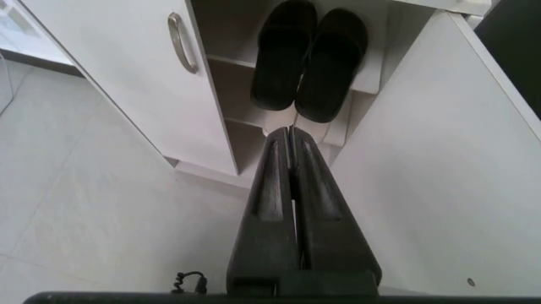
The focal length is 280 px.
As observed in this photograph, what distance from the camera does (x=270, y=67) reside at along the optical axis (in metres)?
0.458

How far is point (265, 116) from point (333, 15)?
0.256 m

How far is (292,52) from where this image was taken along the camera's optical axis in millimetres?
463

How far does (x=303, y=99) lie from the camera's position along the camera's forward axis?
446 mm

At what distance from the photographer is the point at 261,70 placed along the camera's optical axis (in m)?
0.457

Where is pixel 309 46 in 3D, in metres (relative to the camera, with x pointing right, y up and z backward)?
(0.070, 0.180, -0.473)

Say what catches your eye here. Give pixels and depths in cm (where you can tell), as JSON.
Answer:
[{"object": "open door", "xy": [431, 152]}, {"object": "black slippers", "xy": [308, 58], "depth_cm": 46.1}]

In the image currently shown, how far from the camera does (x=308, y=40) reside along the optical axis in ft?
1.511

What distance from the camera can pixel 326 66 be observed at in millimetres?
452

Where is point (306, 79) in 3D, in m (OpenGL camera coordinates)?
(0.062, 0.116, -0.452)

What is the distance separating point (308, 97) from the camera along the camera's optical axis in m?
0.445

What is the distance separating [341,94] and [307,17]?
152mm

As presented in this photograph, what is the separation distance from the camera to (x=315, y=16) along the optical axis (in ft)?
1.601
